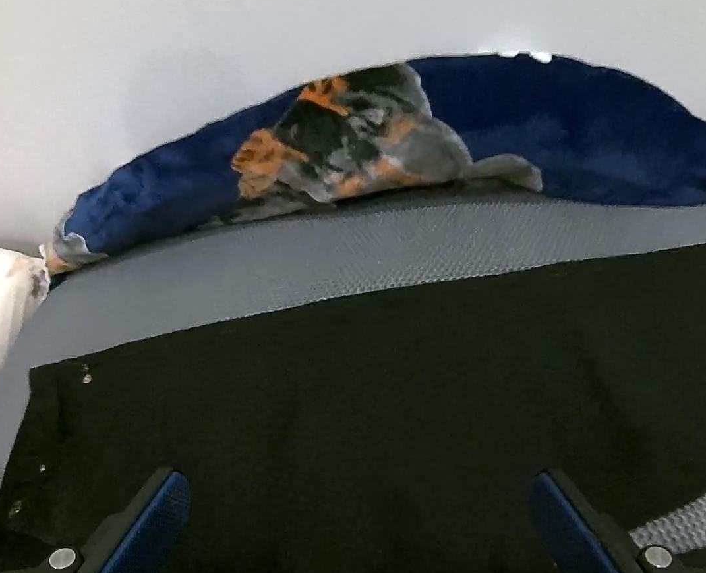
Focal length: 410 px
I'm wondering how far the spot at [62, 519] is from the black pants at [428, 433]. ~11.5 in
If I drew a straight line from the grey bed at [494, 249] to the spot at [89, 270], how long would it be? ~20.4 in
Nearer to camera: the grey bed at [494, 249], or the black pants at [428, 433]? the black pants
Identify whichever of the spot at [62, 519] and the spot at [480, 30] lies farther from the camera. the spot at [480, 30]
